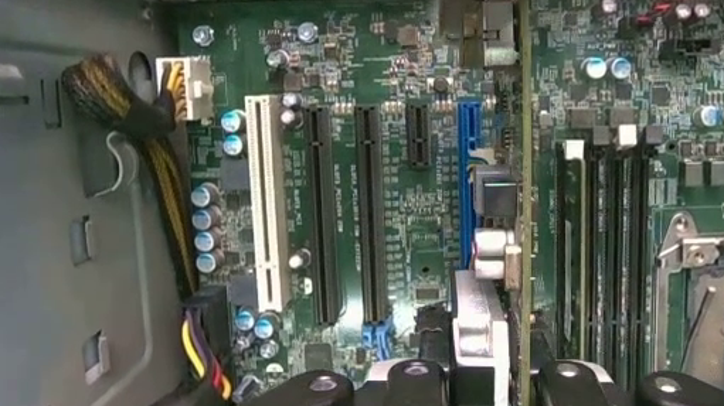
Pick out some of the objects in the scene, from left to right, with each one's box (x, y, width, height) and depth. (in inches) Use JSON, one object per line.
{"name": "black cable bundle", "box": [61, 55, 137, 245], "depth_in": 6.2}
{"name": "white PCI slot", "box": [245, 95, 45, 216], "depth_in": 8.4}
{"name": "black PCIe slot", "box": [306, 106, 37, 218], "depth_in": 9.1}
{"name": "black PCIe slot", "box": [354, 106, 36, 217], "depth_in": 8.6}
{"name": "black RAM slot", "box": [405, 103, 27, 65], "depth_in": 8.6}
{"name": "blue PCIe slot", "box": [458, 100, 24, 169], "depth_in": 8.7}
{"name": "black RAM slot", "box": [554, 143, 18, 215], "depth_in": 9.2}
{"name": "black RAM slot", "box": [625, 146, 25, 243], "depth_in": 8.9}

